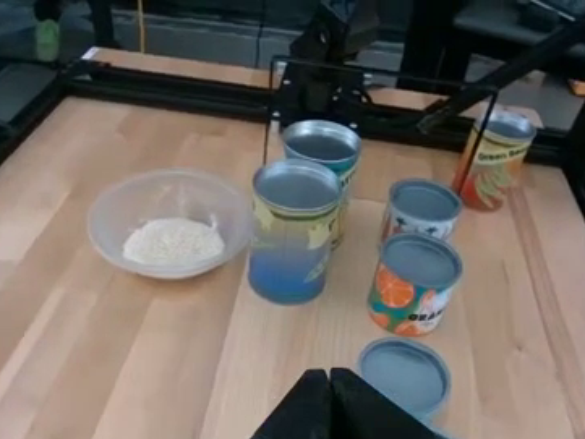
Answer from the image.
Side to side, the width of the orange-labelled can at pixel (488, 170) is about 70 mm.
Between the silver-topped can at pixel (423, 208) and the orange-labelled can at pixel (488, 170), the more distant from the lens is the orange-labelled can.
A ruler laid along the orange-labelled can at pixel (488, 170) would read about 114 mm.
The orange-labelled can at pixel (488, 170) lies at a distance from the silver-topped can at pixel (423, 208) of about 192 mm.
